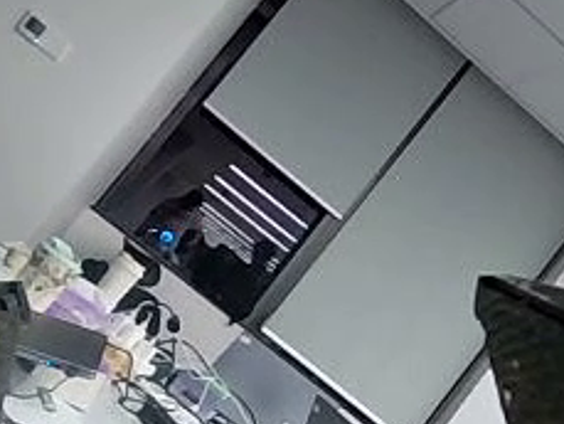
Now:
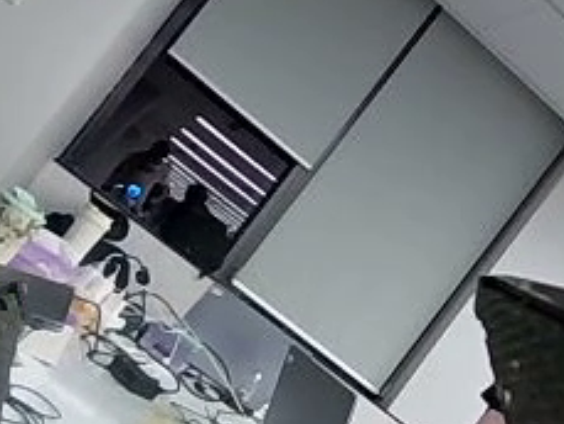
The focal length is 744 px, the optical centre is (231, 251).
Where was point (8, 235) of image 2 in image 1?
[46, 284]
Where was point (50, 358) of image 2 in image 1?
[82, 404]
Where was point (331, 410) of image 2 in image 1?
out of view
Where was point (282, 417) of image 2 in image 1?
out of view
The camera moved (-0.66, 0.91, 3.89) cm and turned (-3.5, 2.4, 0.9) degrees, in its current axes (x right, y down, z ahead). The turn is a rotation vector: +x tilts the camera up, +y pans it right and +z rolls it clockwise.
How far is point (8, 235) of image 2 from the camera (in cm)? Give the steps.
Match in image 1: (46, 284)
Lens distortion: small
Corrected for the turn = (46, 284) rotated by (3.5, -2.4, -0.9) degrees = (13, 242)
Parallax in y = 242 − 235 = 7 px, too small to triangulate
Depth ≈ 118.2 cm
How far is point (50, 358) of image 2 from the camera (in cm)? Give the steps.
Match in image 1: (82, 404)
Lens distortion: small
Corrected for the turn = (82, 404) rotated by (3.5, -2.4, -0.9) degrees = (53, 361)
Parallax in x = 53 − 50 = 3 px, too small to triangulate
Depth ≈ 102.0 cm
